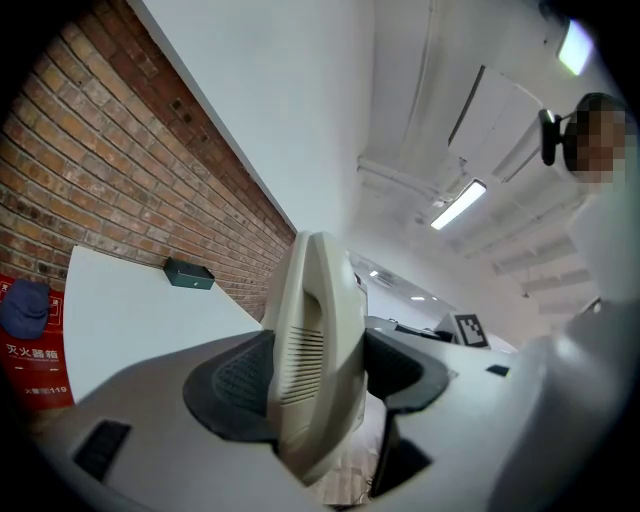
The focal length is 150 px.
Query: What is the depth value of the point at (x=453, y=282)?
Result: About 124.1 in
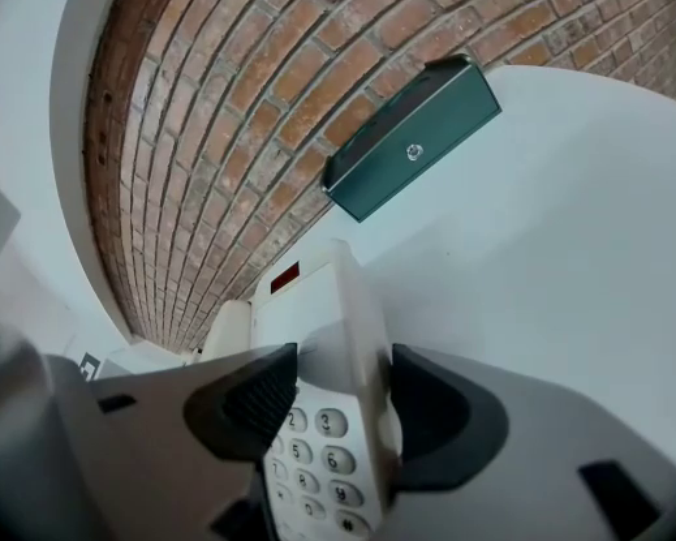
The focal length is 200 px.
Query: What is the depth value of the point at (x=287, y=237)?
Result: About 20.0 in
